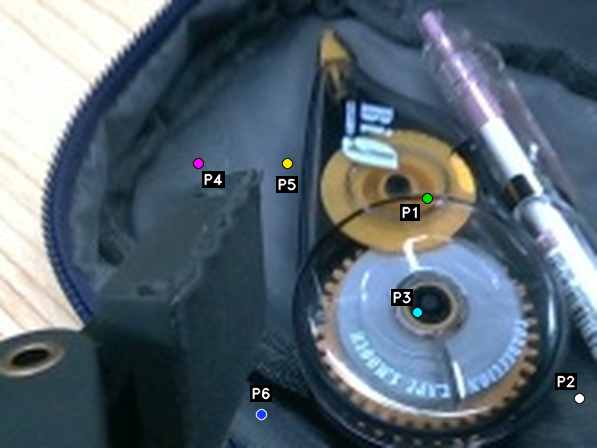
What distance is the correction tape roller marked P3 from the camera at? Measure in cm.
12.3

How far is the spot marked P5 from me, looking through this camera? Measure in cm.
15.5

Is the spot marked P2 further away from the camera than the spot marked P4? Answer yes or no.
no

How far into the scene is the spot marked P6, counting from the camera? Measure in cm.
11.4

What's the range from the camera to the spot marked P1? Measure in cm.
13.4

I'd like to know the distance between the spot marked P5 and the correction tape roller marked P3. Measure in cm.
5.0

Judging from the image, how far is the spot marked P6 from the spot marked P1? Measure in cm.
5.1

